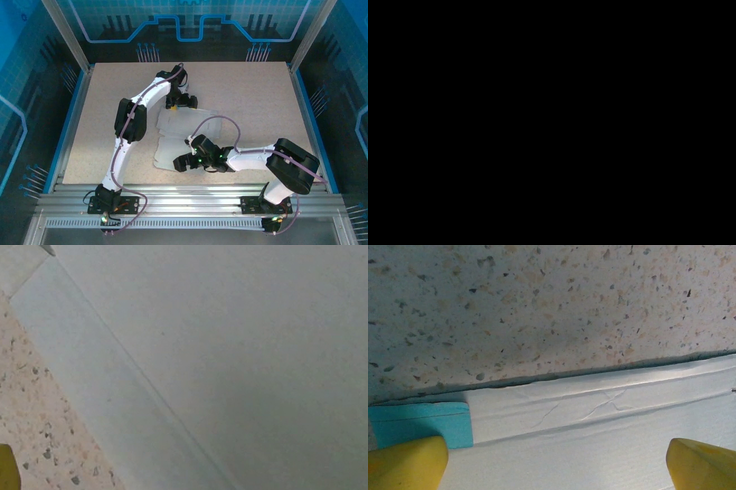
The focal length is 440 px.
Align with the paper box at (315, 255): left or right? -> right
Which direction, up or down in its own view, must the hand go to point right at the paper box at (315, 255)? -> up
